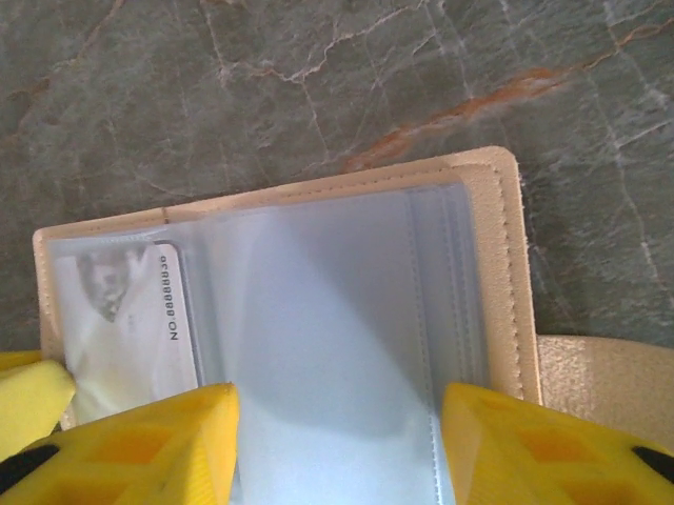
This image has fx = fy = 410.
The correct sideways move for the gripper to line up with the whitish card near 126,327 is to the left.
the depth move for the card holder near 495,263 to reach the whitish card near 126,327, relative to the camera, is farther
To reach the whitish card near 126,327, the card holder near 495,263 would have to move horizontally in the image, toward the left.
